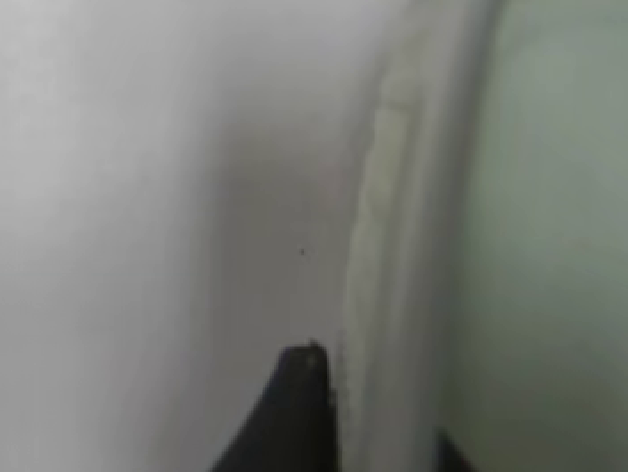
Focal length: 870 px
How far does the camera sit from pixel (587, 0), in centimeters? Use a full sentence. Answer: From the viewpoint of this photo, pixel (587, 0) is 19.2 centimeters away.
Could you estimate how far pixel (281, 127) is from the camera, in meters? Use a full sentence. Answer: The distance between the lens and pixel (281, 127) is 0.203 meters.
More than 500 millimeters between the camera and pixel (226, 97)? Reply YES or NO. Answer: NO.
